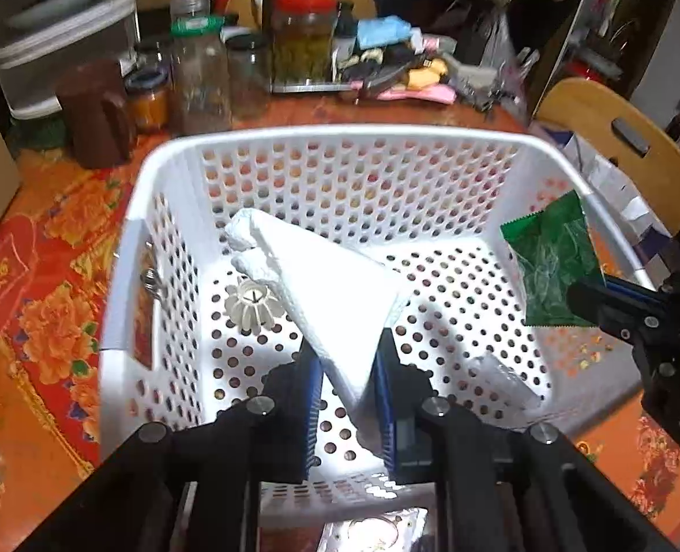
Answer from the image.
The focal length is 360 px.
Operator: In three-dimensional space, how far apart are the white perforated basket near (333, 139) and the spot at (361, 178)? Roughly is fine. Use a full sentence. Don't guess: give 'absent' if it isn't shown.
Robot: Going straight from the white perforated basket near (333, 139) to the spot at (361, 178) covers 42 millimetres.
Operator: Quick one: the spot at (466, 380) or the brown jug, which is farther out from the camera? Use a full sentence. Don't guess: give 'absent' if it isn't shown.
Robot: Seen from the camera, of the brown jug and the spot at (466, 380) the further one is the brown jug.
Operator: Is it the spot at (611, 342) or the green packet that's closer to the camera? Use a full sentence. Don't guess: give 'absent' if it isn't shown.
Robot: Checking the spot at (611, 342) against the green packet, the one with less depth is the green packet.
